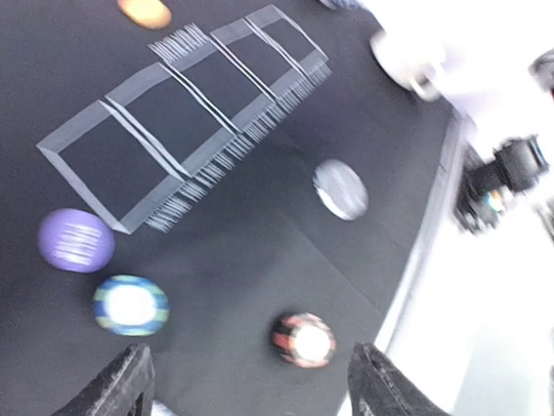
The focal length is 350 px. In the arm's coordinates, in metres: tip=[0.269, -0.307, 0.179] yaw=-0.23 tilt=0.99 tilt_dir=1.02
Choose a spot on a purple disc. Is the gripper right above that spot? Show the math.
Purple disc: at (76, 241)
Spot straight below the gripper: (150, 349)
Gap right in the image ≈ -0.066 m
Gap up in the image ≈ 0.074 m
Image right, in the arm's axes = (cos(yaw), sin(yaw)) = (cos(-0.23), sin(-0.23)) = (0.974, -0.228)
Image up, in the arm's axes = (-sin(yaw), cos(yaw)) = (0.228, 0.974)
Move = gap right × image right + gap up × image up = -0.066 × (0.974, -0.228) + 0.074 × (0.228, 0.974) = (-0.047, 0.087) m
New position = tip + move = (0.269, -0.307) + (-0.047, 0.087) = (0.222, -0.220) m
Distance to move = √((-0.047)² + 0.087²) = 0.099 m
Lined up (within 0.02 m)? 0.099 ≥ 0.02, so no
